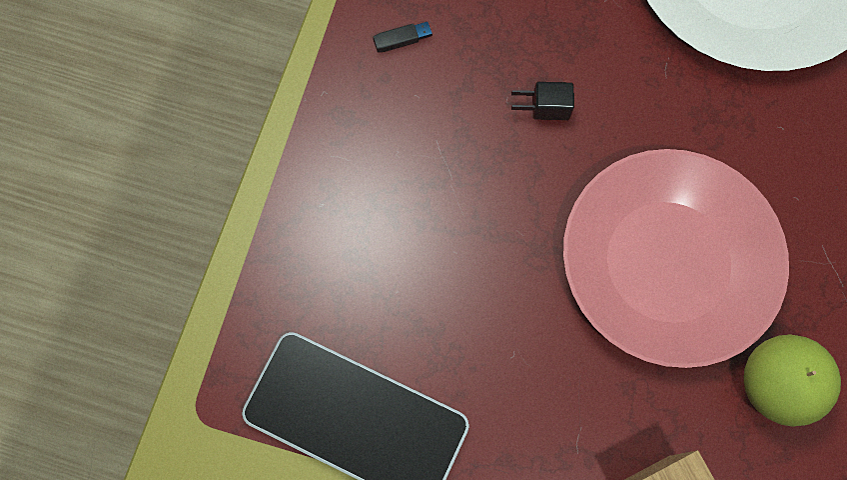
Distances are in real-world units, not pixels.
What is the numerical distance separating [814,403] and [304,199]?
0.402 m

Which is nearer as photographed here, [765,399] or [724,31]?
[765,399]

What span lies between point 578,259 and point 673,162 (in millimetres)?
109

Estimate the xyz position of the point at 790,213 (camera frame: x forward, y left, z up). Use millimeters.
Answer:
(734, -290, 21)

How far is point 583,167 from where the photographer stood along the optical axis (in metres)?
0.743

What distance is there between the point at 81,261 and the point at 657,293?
957mm

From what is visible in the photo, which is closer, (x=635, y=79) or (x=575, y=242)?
(x=575, y=242)

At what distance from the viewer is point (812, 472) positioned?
2.232 ft

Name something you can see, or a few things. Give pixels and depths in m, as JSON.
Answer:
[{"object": "plug", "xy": [549, 100], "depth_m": 0.730}]

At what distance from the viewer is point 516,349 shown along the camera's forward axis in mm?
703

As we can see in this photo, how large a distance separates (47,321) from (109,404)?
0.156 meters

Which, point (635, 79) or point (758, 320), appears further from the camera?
point (635, 79)

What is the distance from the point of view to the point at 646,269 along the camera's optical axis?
0.717 meters

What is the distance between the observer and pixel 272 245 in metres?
0.723

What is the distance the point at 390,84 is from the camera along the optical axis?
761mm

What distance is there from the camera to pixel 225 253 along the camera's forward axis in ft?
2.369

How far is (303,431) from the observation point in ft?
2.220

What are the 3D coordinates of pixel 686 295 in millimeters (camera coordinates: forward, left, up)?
(711, -201, -42)
